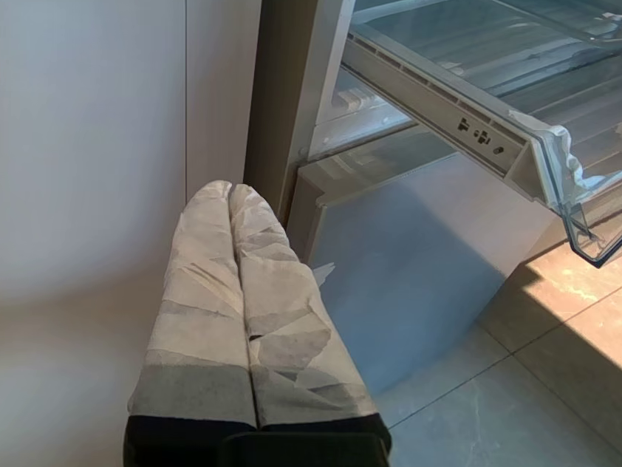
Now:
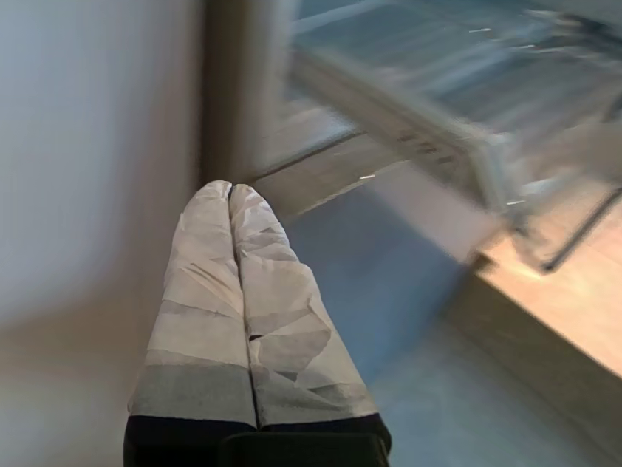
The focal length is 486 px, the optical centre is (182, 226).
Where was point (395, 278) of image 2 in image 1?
[435, 278]
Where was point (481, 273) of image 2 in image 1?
[525, 287]
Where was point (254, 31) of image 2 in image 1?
[317, 15]
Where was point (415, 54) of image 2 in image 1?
[474, 50]
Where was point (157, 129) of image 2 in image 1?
[214, 107]
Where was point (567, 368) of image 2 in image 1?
[610, 390]
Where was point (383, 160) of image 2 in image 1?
[433, 154]
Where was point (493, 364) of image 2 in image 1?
[530, 379]
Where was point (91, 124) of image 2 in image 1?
[153, 97]
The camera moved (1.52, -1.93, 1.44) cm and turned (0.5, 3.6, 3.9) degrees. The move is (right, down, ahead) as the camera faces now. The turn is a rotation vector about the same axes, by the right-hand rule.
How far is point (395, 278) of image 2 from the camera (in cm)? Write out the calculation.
In image 1: (435, 278)
Lens distortion: small
Corrected for the turn = (435, 278) rotated by (-0.5, -3.6, -3.9) degrees = (401, 265)
Parallax in y = 265 - 278 = -13 px
Pixels from centre = 265 - 226 = 39 px
Depth = (focal length * move down - pixels from centre * move ahead) / parallax = (486 * (-1.93) - 39 * 1.44) / (-13) = (-937.98 - 56.16) / (-13) = -994.14 / (-13) = 76.5 cm
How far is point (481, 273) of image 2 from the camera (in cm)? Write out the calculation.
In image 1: (525, 287)
Lens distortion: small
Corrected for the turn = (525, 287) rotated by (-0.5, -3.6, -3.9) degrees = (485, 267)
Parallax in y = 267 - 273 = -6 px, too small to triangulate
Estimated depth ≈ 141.0 cm
